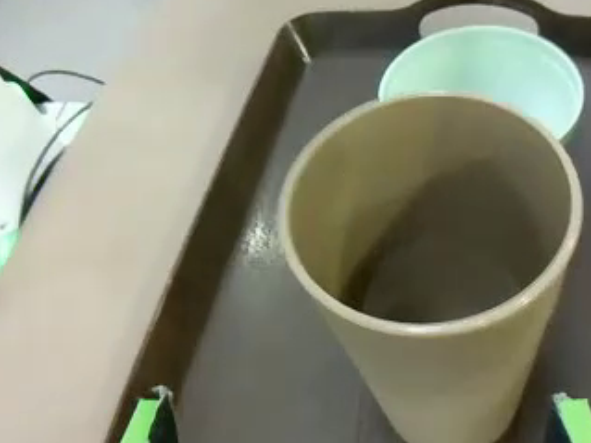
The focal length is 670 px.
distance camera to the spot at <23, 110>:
64.6 cm
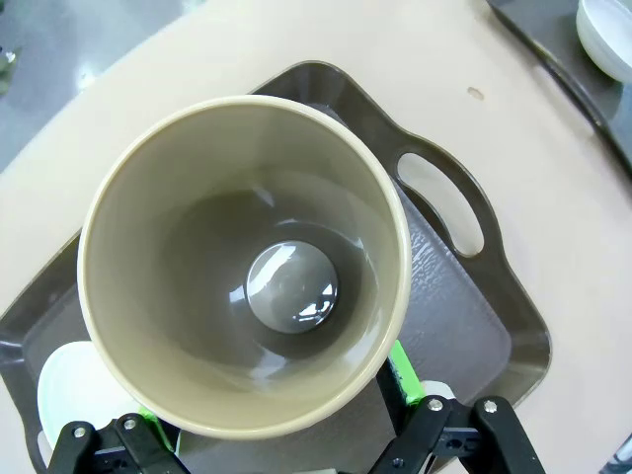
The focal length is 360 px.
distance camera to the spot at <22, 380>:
23.5 cm
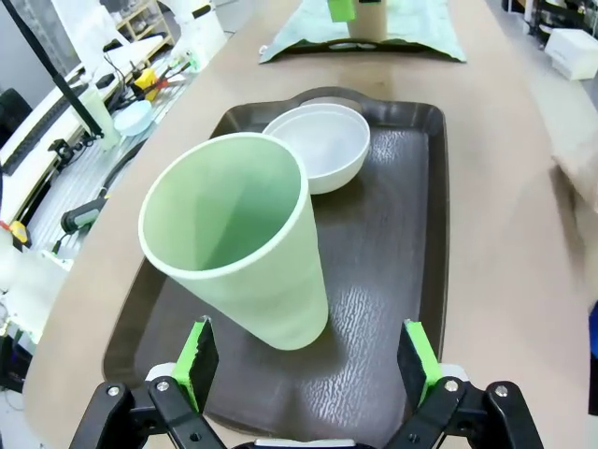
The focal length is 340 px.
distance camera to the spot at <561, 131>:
148.1 cm
